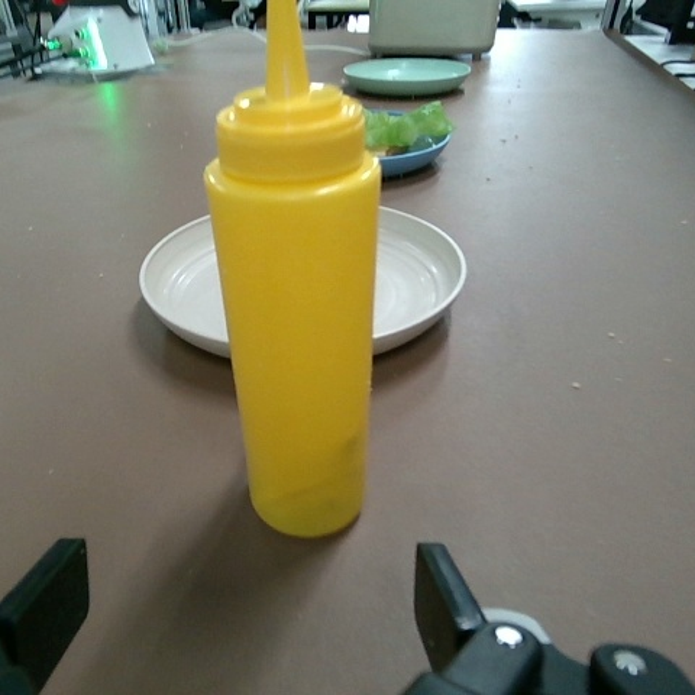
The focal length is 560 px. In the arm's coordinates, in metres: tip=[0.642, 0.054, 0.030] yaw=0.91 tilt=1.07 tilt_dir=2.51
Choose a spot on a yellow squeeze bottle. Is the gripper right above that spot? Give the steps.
Yellow squeeze bottle: at (294, 174)
Spot straight below the gripper: (266, 622)
Gap right in the image ≈ 0.017 m
Gap up in the image ≈ 0.030 m
Image right, in the arm's axes = (cos(yaw), sin(yaw)) = (cos(0.91), sin(0.91)) = (0.614, 0.790)
Image up, in the arm's axes = (-sin(yaw), cos(yaw)) = (-0.790, 0.614)
Move = gap right * image right + gap up * image up = 0.017 * (0.614, 0.790) + 0.030 * (-0.790, 0.614) = (-0.013, 0.032) m
New position = tip + move = (0.642, 0.054) + (-0.013, 0.032) = (0.629, 0.086) m
Length of the move = sqrt((-0.013)^2 + 0.032^2) = 0.035 m
Lined up (within 0.02 m)? 0.035 >= 0.02, so no
